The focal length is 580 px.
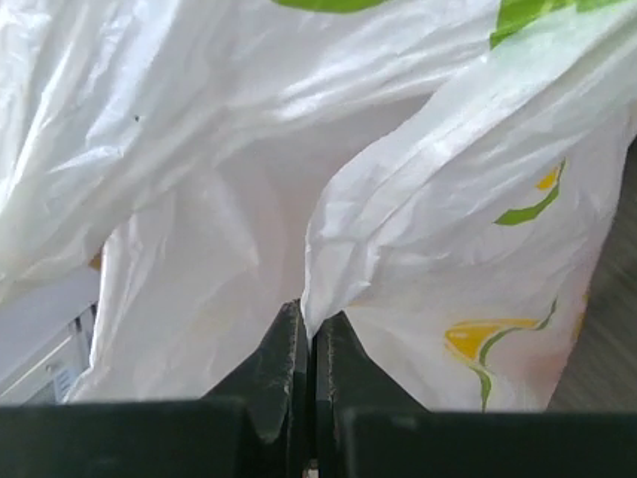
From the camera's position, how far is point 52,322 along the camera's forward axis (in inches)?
30.85

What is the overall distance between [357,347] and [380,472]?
3.02 inches

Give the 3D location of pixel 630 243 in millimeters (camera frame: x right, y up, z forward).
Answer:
(255, -4, 469)

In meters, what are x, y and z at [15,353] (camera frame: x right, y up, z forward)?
(-0.409, -0.155, 0.788)

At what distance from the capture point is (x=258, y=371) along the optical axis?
3.74 inches

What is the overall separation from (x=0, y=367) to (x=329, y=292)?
31.96 inches

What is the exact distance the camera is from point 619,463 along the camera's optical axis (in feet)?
0.104

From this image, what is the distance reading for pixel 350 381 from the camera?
90 millimetres

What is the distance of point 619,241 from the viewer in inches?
18.67

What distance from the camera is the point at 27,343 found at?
78.6cm

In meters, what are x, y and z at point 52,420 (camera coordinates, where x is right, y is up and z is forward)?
(-0.015, -0.011, 0.034)

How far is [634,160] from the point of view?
1.641 feet

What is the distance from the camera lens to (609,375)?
0.431 meters

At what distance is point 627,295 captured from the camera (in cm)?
45.2
